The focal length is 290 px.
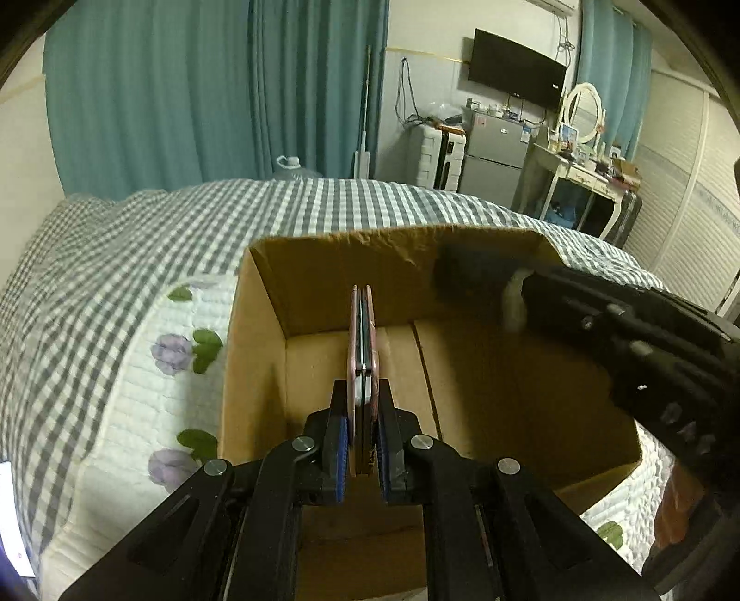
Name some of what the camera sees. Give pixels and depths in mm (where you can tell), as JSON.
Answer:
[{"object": "fridge", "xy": [497, 153], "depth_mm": 1377}, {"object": "grey checked cover", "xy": [139, 241], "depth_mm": 298}, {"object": "thin pink flat case", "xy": [363, 338]}, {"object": "dressing table", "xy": [588, 176]}, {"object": "white floral quilt", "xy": [153, 370], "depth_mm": 202}, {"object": "open cardboard box", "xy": [259, 352], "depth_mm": 164}]

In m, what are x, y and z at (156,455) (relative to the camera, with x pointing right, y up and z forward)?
(-0.157, -0.108, 0.160)

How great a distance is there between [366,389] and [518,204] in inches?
90.86

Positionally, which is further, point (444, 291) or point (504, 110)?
point (504, 110)

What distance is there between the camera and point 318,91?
150.2 cm

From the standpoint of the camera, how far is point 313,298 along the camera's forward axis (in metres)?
0.206

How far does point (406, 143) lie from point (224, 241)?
1857mm

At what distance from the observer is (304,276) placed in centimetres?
18.7

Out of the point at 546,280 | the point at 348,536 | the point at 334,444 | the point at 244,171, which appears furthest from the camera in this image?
the point at 244,171

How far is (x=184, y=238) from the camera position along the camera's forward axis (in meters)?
0.311

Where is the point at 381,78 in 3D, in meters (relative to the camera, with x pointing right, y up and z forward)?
(0.153, 1.589, 1.401)

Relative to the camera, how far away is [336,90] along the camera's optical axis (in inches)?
58.96

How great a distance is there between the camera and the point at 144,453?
15.6cm

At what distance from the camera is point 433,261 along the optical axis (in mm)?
198

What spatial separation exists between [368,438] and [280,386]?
0.405 ft

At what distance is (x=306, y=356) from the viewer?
23.9cm

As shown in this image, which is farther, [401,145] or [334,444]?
[401,145]

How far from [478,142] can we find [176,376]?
5.866ft
